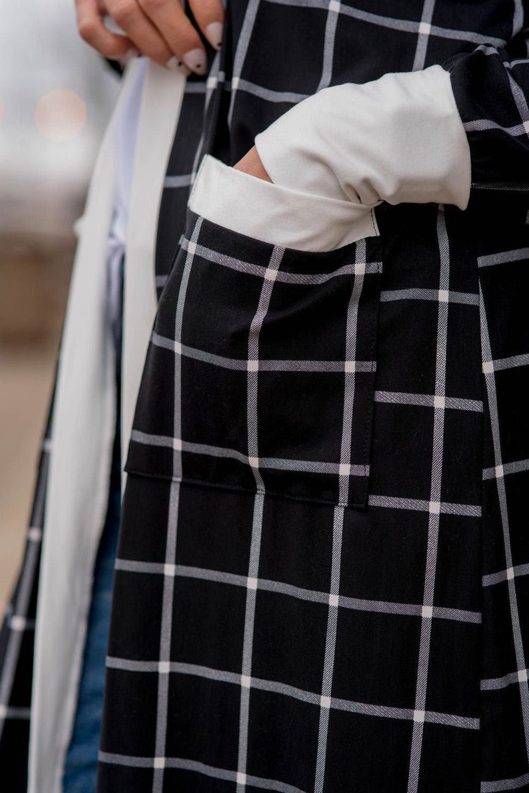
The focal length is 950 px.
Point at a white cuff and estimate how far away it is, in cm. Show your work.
Pixel: (374, 142)
Edge pixels: (257, 147), (466, 139)
Size in the image = √((466 - 257)² + (147 - 139)²) = 209 px
Actual size ≈ 11.0 cm
Depth = focal length × actual size / size in the image = 950 × 11.0 / 209 = 50.0 cm
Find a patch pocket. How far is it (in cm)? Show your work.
Pixel: (261, 366)
Edge pixels: (242, 488), (274, 185)
Size in the image = √((274 - 242)² + (488 - 185)²) = 305 px
Actual size ≈ 17.0 cm
Depth = focal length × actual size / size in the image = 950 × 17.0 / 305 = 53.0 cm
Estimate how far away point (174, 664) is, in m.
0.57
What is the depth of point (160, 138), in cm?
61.0
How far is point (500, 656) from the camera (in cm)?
52.7
